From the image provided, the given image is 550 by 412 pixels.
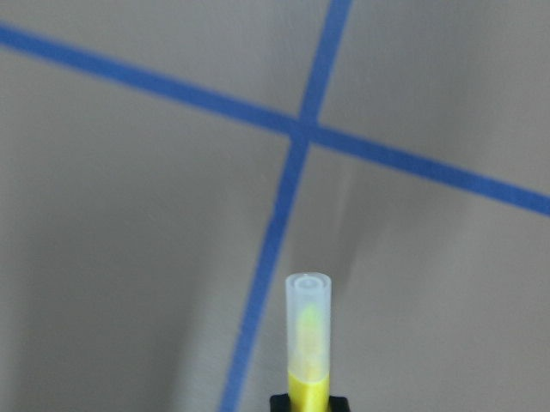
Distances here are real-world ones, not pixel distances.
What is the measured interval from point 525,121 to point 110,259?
23.4 centimetres

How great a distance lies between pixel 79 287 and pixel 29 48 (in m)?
0.126

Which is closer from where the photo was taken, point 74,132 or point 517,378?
point 74,132

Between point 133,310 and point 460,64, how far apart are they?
0.218m

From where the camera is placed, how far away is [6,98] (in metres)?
0.201

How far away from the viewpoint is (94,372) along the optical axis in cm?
22.1

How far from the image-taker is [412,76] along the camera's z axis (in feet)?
0.676

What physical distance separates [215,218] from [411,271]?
11.1cm

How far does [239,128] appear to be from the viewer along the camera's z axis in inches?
8.14

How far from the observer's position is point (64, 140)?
0.205 m

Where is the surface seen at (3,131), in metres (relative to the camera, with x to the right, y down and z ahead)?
(-0.140, -0.038, 0.204)

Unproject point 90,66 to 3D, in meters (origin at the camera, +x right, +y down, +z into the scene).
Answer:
(-0.094, -0.070, 0.201)

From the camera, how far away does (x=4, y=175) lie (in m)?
0.206

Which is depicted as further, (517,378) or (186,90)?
(517,378)

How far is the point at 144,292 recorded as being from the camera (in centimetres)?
21.6

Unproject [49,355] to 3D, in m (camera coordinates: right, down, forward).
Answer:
(-0.125, 0.084, 0.219)

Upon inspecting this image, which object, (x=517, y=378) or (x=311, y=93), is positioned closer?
(x=311, y=93)

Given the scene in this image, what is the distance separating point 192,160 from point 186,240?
4.3 cm

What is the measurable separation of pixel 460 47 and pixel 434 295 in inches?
5.25

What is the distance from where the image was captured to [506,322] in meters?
0.224

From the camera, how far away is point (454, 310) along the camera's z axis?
222mm
